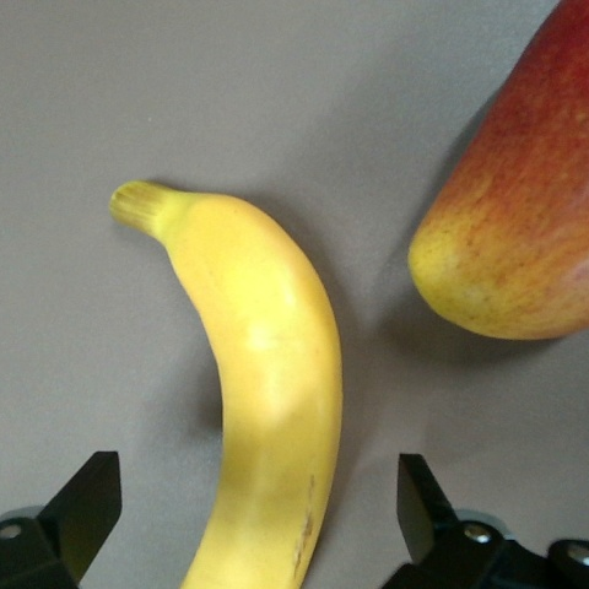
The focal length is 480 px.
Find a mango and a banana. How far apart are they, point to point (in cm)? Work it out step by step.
Mango: pixel (561, 184), depth ~ 10.2 cm
Banana: pixel (265, 381), depth ~ 13.4 cm
Offset across the image ~ 8.1 cm
Depth offset = 13.4 - 10.2 = 3.2 cm
Total distance = sqrt(offset across the image**2 + depth offset**2) = sqrt(8.1**2 + 3.2**2) = 8.7 cm
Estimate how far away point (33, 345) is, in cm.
19.2
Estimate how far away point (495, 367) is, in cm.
15.6
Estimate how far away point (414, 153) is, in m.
0.157
